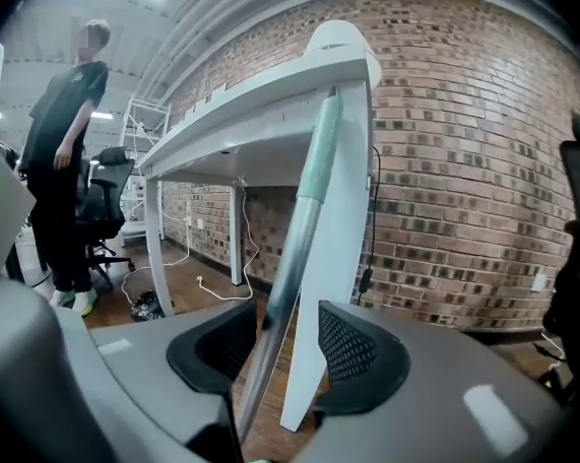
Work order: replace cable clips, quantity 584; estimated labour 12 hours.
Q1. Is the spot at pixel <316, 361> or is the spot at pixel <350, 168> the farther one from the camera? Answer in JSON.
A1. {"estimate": "spot at pixel <316, 361>"}

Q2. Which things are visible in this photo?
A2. A white table, a pole, a brick wall, a standing person, a black office chair, cables and gripper jaws.

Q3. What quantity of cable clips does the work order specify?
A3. The work order specifies 584 cable clips.

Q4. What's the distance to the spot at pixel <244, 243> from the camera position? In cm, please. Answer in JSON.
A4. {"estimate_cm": 101.4}

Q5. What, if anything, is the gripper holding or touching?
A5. Possibly a long silver pole with a pale green end, which is between its jaws.

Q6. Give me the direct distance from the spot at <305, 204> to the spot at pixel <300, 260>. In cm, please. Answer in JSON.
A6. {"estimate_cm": 3.8}

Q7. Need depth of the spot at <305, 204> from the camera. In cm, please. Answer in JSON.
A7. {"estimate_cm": 10.2}

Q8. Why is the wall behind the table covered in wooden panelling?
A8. It is not; the wall is brick.

